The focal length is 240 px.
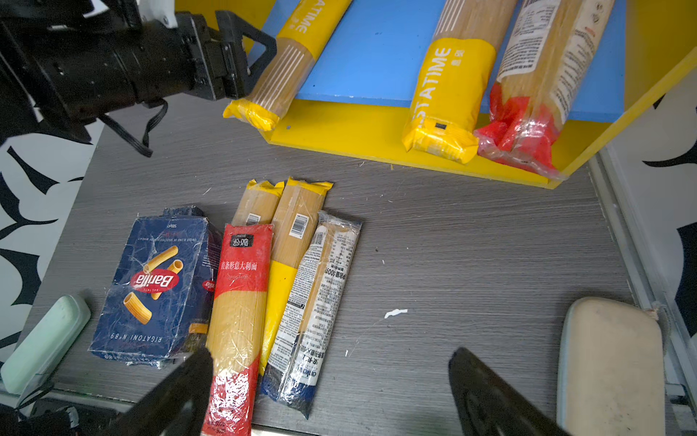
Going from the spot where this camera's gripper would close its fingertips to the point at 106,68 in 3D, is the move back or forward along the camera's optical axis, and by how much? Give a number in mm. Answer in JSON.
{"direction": "forward", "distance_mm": 99}

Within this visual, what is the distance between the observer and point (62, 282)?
1.846ft

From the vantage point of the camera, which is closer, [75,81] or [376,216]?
[75,81]

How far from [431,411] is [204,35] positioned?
46.1cm

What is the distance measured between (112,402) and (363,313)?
0.472 metres

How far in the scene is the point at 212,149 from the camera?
57.3cm

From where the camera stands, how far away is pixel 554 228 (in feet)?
1.112

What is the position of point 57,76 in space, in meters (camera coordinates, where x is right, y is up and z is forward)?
(-0.199, 0.097, 0.175)

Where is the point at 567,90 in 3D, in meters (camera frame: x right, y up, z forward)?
(0.203, 0.106, 0.211)

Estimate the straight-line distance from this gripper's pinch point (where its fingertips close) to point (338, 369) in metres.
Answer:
0.303

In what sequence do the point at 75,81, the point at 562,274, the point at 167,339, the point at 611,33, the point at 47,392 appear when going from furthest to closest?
1. the point at 47,392
2. the point at 167,339
3. the point at 562,274
4. the point at 611,33
5. the point at 75,81

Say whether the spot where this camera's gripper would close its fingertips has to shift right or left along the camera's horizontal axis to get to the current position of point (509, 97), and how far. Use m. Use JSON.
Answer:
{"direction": "right", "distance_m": 0.159}

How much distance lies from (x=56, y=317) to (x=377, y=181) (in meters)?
0.671

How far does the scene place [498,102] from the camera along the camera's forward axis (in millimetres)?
235

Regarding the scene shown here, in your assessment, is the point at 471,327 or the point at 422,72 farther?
the point at 471,327

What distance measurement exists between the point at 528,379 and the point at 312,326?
0.904 feet

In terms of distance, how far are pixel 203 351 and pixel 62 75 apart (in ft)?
0.742

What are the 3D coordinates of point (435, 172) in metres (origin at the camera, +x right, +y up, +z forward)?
(0.171, 0.076, 0.412)

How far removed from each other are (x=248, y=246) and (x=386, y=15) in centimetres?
38.7

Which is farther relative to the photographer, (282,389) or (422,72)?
(282,389)

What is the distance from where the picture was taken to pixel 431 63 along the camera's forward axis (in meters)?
0.264

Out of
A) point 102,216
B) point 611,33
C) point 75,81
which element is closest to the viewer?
point 75,81

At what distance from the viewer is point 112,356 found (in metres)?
0.349

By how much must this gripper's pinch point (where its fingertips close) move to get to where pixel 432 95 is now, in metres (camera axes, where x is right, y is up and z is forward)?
(0.101, 0.170, 0.153)

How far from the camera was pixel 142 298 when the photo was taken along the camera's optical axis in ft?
1.241

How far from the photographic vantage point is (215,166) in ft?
1.813

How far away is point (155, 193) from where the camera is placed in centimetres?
57.5
